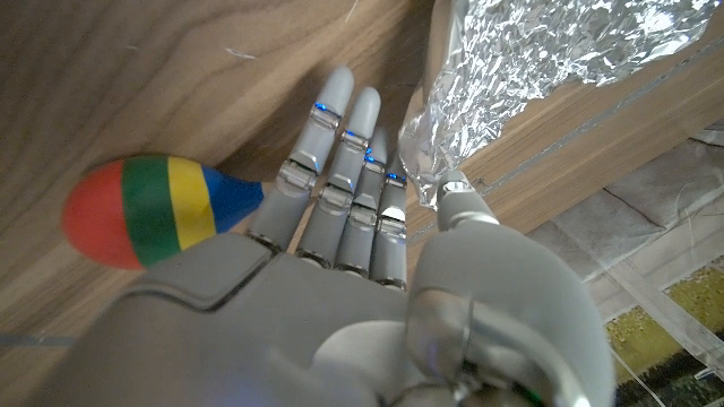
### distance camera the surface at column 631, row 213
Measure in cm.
45.8 cm

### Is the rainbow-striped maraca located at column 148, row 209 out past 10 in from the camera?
no

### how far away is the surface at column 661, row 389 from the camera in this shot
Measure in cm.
36.6 cm

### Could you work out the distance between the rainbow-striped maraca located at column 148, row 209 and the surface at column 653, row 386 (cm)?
63.1 cm

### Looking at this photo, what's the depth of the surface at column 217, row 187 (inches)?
5.8 in

